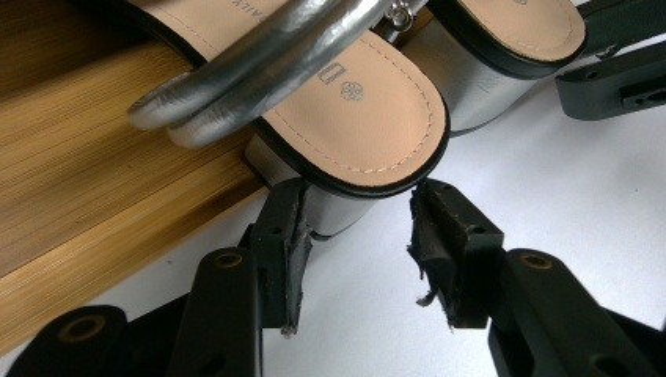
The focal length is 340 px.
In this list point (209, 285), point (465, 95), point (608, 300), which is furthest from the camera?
point (608, 300)

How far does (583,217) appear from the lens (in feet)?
0.61

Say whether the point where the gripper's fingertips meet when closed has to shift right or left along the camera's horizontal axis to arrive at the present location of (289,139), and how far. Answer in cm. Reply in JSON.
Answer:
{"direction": "left", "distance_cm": 2.0}

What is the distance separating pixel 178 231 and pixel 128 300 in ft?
0.10

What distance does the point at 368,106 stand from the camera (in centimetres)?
8.5

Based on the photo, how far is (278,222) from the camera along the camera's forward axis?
76mm

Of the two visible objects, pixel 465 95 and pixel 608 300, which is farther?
pixel 608 300

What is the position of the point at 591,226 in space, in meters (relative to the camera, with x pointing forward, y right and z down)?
(0.186, 0.142, 0.021)

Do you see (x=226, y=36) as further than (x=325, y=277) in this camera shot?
No

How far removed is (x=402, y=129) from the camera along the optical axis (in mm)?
83

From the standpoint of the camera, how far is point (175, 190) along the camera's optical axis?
5.04 inches

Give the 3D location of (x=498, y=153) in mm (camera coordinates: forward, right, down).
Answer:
(184, 89, -19)

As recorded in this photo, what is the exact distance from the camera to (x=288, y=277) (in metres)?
0.07

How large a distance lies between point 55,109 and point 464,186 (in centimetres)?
18.0

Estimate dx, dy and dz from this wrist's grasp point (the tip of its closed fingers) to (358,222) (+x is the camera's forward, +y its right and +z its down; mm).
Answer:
(40, 2, 8)

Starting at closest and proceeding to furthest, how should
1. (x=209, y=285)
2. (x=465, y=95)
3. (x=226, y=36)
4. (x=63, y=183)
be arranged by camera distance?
1. (x=209, y=285)
2. (x=226, y=36)
3. (x=63, y=183)
4. (x=465, y=95)

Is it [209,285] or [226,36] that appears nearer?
[209,285]

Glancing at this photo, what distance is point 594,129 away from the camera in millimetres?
208

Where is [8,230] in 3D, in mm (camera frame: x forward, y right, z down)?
(115, -110, 14)

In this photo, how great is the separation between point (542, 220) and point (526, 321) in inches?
5.71

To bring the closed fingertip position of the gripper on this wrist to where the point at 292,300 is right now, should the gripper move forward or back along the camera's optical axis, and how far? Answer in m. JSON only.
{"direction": "back", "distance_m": 0.035}

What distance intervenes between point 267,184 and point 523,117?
0.503ft

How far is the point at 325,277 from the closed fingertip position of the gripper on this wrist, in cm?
4.4

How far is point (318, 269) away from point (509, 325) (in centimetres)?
8.6

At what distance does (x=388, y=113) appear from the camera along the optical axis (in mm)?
85

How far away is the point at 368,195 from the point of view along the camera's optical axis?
0.08m

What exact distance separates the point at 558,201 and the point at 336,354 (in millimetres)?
144
